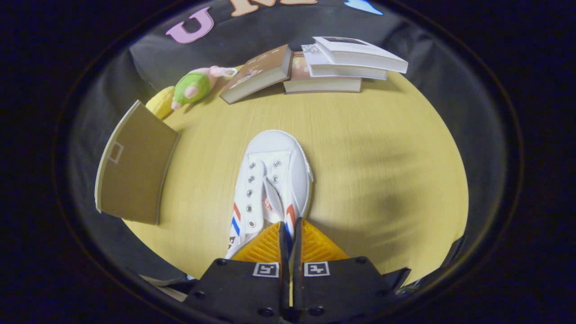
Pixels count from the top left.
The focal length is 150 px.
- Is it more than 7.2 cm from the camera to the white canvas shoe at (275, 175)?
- Yep.
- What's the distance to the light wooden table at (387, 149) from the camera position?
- 19.7 cm.
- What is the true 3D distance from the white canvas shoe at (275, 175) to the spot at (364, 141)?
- 15.1 cm.
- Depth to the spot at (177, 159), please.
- 27.8 cm.
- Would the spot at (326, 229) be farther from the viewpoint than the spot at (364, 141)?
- Nope.
